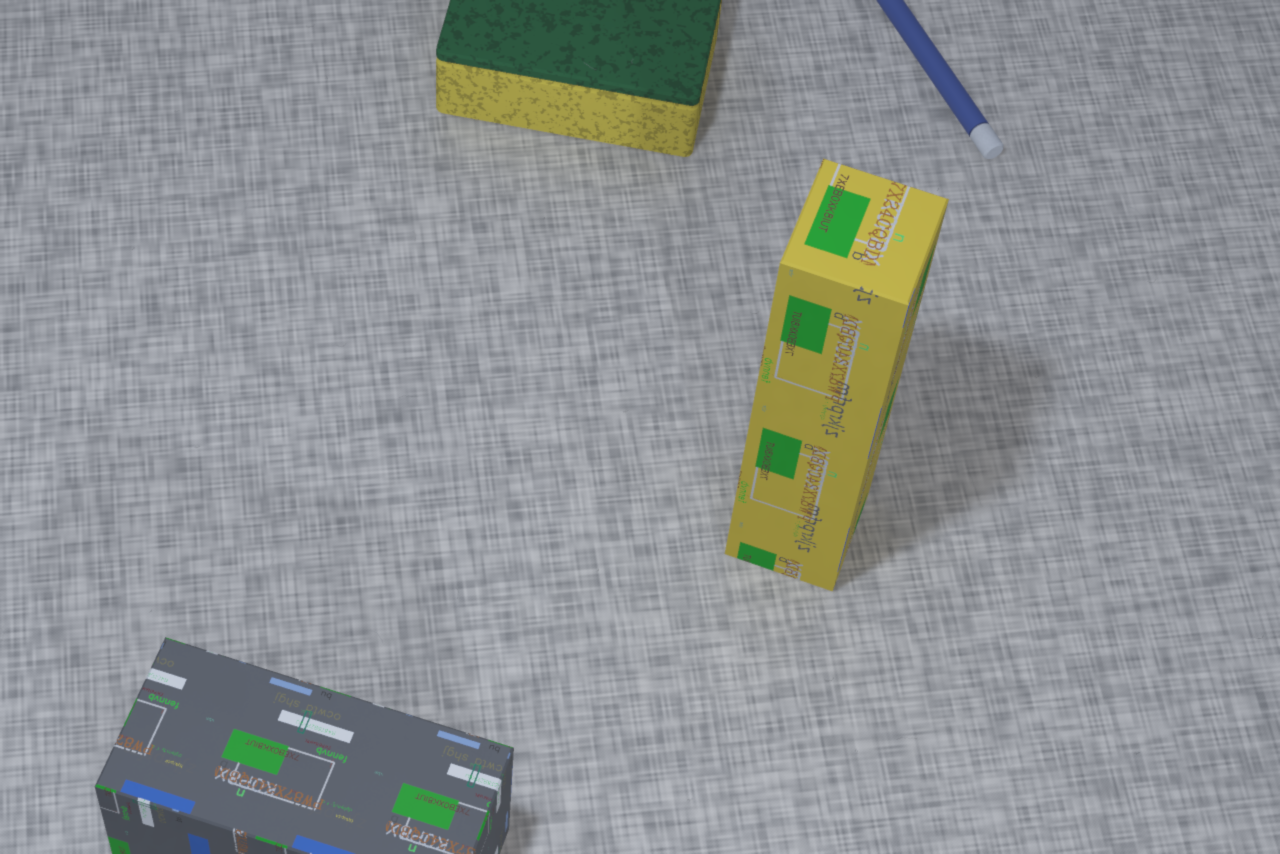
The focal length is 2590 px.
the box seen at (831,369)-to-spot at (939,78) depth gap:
25.0 centimeters.
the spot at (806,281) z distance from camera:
84.4 centimeters.
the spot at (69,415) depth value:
101.6 centimeters.
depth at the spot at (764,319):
106.3 centimeters.
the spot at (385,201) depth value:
108.3 centimeters.
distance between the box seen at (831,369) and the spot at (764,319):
18.7 centimeters.
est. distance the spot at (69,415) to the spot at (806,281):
33.0 centimeters.
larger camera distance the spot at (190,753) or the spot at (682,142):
The spot at (682,142).
